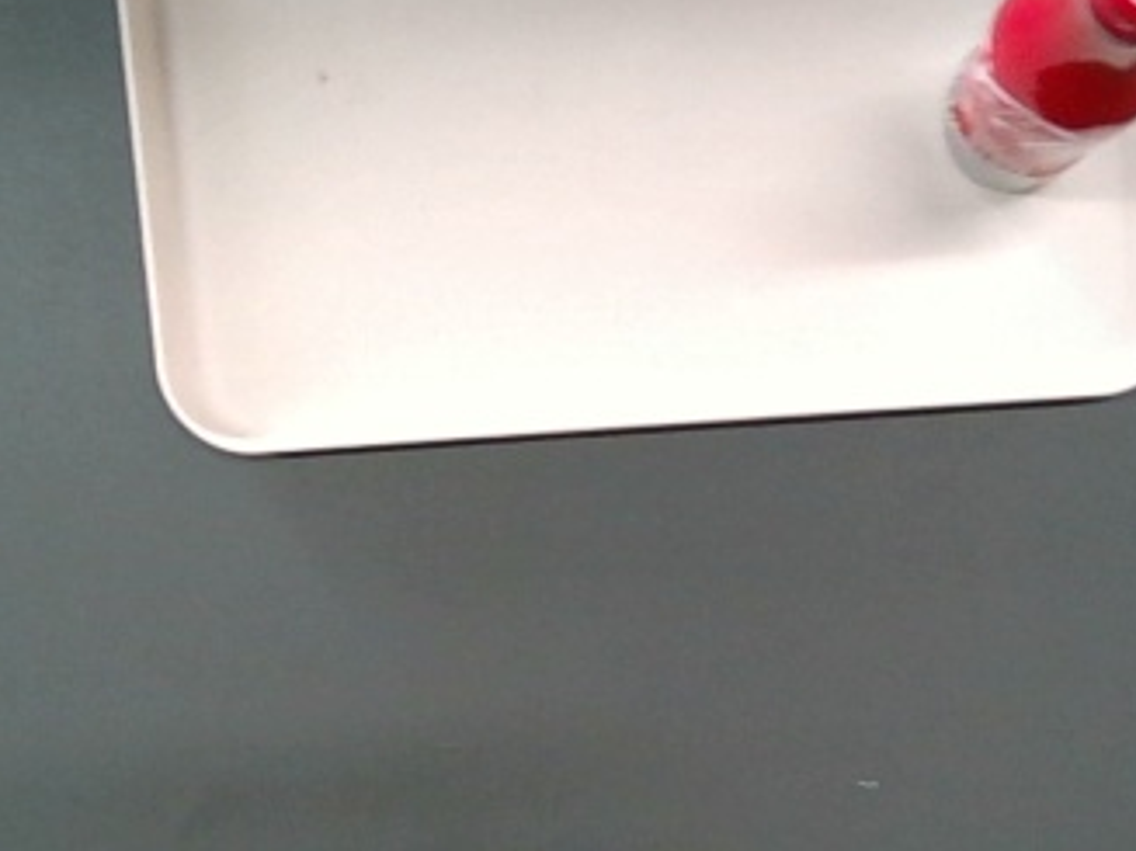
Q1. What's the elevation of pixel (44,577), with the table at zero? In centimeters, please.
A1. 0.0 cm

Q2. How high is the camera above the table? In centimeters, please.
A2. 50.2 cm

